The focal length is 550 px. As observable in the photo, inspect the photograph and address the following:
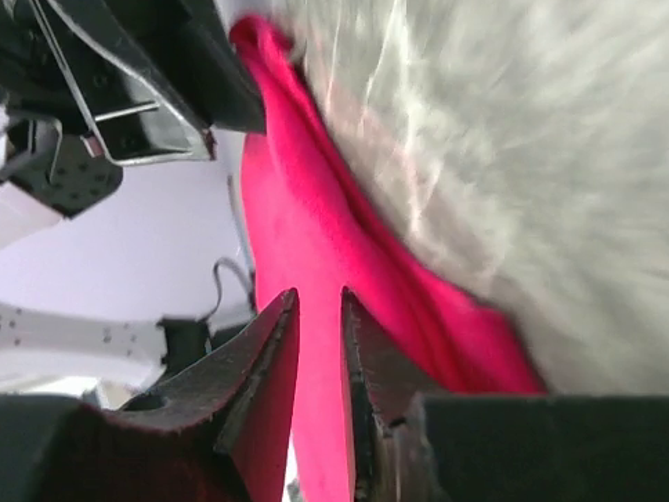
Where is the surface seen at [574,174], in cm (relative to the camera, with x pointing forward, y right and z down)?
(6.7, 3.0, -0.9)

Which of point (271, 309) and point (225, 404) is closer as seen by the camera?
point (225, 404)

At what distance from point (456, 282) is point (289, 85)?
0.113m

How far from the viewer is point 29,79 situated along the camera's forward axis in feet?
1.029

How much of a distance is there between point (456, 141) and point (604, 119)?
0.036 metres

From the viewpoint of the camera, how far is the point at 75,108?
0.338 metres

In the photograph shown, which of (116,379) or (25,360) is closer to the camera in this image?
(25,360)

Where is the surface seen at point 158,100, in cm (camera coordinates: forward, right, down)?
(22.0, -7.2, -6.2)

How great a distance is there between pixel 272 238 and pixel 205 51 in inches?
3.28

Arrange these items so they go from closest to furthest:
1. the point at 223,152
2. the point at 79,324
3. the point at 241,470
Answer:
the point at 241,470
the point at 79,324
the point at 223,152

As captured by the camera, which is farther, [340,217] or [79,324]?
[79,324]

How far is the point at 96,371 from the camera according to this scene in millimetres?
573

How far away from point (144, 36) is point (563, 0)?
21.8cm

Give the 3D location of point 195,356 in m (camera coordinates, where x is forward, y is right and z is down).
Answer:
(0.636, -0.161, 0.122)

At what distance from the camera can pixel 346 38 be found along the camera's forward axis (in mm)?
138

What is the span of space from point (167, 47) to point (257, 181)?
7.2cm

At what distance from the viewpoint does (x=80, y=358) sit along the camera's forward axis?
0.555 meters

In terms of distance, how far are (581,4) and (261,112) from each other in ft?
0.543

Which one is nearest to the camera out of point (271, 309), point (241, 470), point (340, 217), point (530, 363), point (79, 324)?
point (241, 470)

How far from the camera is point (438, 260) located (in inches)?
4.52

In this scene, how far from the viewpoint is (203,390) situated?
0.263 feet

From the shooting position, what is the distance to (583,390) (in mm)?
76

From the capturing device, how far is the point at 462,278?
0.106 metres
